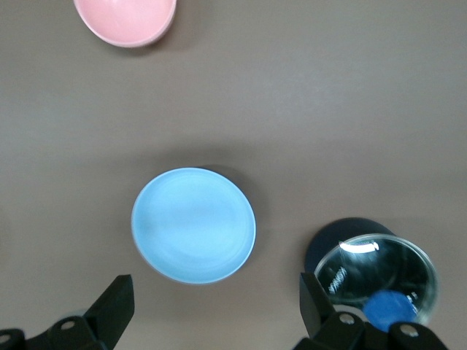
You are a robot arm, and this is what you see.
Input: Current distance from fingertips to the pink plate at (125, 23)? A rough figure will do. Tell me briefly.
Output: 401 mm.
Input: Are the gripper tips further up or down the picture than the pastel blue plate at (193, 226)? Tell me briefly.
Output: The gripper tips are further down in the picture.
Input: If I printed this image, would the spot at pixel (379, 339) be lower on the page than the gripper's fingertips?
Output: Yes.
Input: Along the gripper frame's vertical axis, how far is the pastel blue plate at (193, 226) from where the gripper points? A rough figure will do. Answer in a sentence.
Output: The gripper should go 59 mm down.
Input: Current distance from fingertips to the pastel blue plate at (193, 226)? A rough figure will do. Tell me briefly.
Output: 311 mm.
